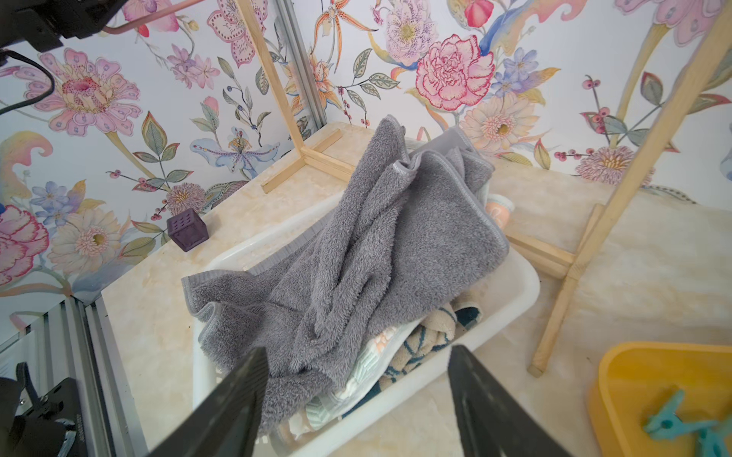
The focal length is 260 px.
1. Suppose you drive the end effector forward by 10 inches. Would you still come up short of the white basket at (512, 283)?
no
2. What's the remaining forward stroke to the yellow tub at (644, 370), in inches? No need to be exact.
4 inches
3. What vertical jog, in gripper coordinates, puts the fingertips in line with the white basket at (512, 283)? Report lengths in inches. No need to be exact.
4 inches down
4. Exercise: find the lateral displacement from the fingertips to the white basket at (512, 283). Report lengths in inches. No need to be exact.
6 inches right
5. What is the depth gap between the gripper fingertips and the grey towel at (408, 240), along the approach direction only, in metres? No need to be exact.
0.17 metres
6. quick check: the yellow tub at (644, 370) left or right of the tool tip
right
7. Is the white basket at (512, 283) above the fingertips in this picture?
yes
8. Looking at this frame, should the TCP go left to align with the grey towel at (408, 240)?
no
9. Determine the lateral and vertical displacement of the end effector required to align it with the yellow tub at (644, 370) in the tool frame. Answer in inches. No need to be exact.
11 inches right / 6 inches down
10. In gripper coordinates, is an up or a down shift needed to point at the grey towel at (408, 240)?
down
